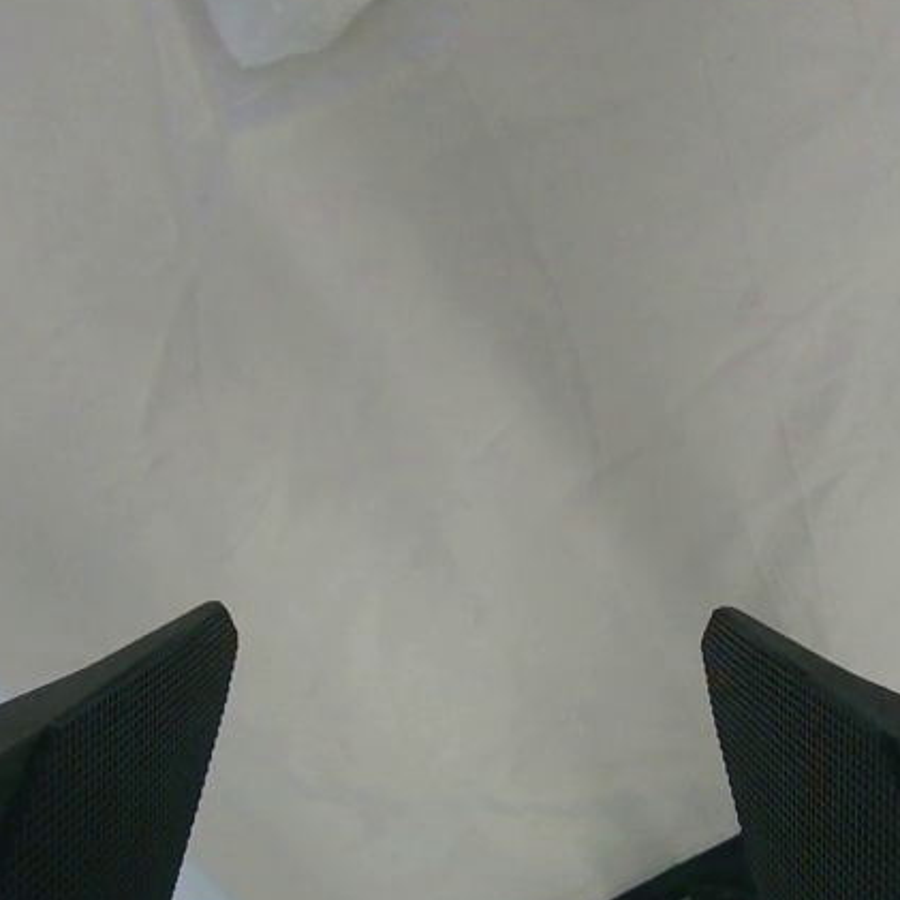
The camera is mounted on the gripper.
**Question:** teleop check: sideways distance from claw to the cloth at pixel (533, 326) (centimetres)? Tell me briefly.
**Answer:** Roughly 2.4cm to the right for the cloth at pixel (533, 326).

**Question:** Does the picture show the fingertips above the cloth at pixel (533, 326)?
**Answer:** No.

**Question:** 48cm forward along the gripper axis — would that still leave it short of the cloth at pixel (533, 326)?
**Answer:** No

